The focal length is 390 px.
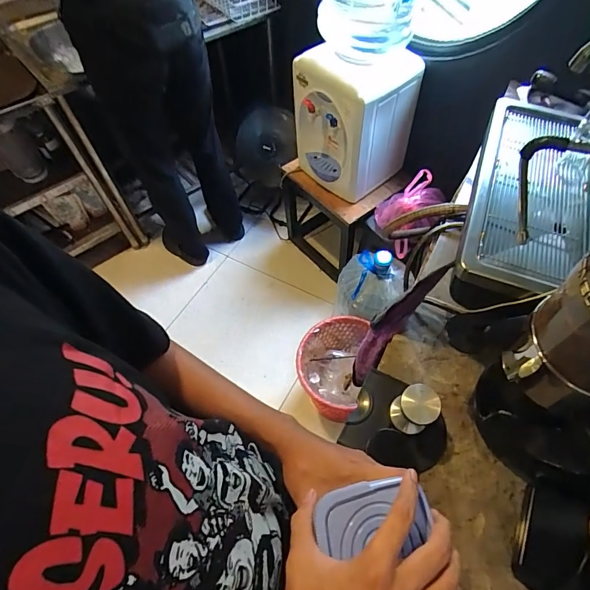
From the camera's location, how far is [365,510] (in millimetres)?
334

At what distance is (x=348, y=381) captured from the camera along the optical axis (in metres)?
1.36

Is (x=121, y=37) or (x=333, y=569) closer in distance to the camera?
(x=333, y=569)

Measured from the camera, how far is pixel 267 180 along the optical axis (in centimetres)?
182.3

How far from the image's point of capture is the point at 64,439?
18.8cm

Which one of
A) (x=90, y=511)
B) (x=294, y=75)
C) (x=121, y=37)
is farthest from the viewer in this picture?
(x=294, y=75)

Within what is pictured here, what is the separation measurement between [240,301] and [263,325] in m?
0.16

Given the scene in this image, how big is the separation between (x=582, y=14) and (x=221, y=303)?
158.0 centimetres

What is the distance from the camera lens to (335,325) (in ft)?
4.48

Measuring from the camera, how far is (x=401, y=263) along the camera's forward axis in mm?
1371

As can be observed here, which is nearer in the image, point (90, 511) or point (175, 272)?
point (90, 511)

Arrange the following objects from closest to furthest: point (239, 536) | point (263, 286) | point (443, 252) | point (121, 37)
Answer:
point (239, 536) → point (443, 252) → point (121, 37) → point (263, 286)

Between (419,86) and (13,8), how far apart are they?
142.6 cm

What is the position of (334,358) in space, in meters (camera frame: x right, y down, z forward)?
(0.145, 0.222, 1.344)

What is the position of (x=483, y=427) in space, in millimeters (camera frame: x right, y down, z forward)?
(277, 193, 537)

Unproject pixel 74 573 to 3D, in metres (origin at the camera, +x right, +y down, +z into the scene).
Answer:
(-0.092, 0.117, 0.171)

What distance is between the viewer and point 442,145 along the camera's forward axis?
1.38m

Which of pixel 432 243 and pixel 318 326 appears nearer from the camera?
pixel 432 243

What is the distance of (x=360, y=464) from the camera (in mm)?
398

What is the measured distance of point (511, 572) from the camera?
1.481 feet

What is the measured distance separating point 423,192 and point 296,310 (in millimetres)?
779

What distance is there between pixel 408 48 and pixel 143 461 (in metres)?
1.29

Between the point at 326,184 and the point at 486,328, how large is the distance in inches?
44.43
